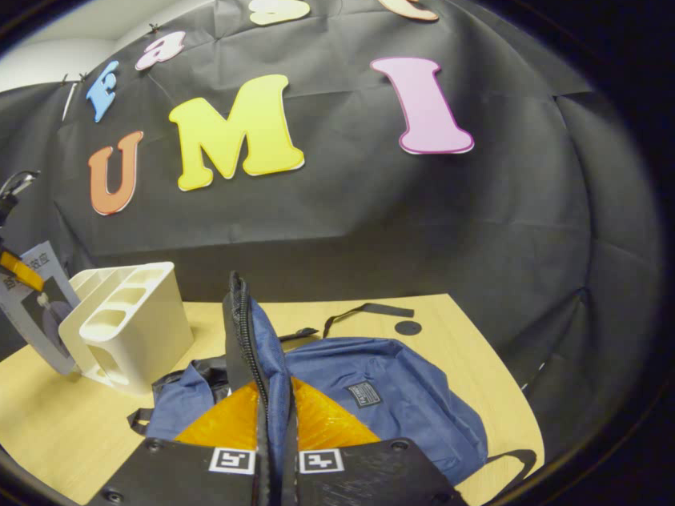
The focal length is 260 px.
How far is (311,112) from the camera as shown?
52.0 cm

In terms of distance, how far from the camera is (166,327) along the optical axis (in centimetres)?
35.9

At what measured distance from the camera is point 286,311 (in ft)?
2.000

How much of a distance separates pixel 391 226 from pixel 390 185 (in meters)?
0.099

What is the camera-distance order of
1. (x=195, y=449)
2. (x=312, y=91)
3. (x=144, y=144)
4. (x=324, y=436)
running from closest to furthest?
1. (x=195, y=449)
2. (x=324, y=436)
3. (x=312, y=91)
4. (x=144, y=144)

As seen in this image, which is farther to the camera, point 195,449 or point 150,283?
point 150,283

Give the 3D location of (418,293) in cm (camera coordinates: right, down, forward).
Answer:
(20.7, 10.6, 63.4)

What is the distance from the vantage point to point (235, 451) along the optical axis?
0.055m

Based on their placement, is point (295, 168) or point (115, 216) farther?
point (115, 216)

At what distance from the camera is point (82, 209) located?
64.2 centimetres

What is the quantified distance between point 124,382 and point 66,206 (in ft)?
3.270

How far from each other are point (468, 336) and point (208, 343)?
527 millimetres

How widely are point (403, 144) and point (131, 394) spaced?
73.3 centimetres

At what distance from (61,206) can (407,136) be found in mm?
1317

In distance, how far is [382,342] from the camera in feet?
1.268

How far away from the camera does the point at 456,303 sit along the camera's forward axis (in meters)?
0.619

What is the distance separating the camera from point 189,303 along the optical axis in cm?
66.3

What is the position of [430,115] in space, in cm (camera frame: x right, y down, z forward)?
(21.4, -32.8, 46.1)

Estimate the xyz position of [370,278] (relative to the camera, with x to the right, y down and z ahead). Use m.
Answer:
(0.079, 0.064, 0.619)

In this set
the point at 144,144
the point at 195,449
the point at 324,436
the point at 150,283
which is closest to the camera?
the point at 195,449

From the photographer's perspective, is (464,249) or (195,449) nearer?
(195,449)

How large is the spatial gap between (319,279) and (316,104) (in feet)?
1.536

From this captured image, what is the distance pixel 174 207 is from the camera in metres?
0.607
